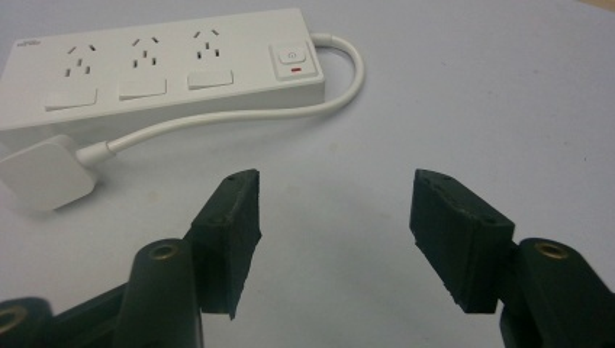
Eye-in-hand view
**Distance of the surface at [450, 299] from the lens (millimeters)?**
169 mm.

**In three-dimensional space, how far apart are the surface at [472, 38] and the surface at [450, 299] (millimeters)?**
228 mm.

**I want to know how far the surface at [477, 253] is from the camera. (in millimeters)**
71 mm.

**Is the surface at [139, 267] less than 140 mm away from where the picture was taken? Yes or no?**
Yes.

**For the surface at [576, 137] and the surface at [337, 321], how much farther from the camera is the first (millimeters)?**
63 mm.

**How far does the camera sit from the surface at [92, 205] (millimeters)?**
193 mm.

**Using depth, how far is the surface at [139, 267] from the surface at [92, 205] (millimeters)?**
164 mm.

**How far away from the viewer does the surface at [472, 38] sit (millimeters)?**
278 mm.

